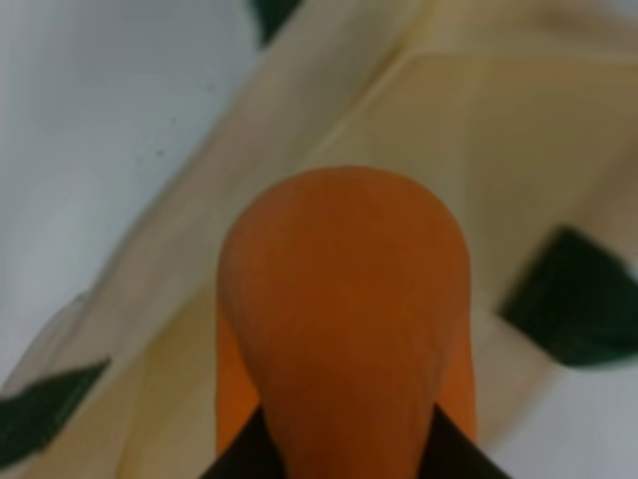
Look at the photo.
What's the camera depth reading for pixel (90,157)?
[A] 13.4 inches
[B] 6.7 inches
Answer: A
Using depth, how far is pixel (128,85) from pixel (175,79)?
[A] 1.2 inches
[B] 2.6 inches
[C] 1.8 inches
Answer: A
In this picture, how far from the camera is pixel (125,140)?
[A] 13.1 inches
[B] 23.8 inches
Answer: A
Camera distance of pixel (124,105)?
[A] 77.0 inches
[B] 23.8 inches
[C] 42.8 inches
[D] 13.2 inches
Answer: D
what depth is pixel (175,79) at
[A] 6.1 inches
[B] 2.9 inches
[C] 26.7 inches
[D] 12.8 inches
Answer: D
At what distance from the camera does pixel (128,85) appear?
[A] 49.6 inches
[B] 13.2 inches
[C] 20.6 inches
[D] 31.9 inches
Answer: B
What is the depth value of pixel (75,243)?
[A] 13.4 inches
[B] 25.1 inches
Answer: A
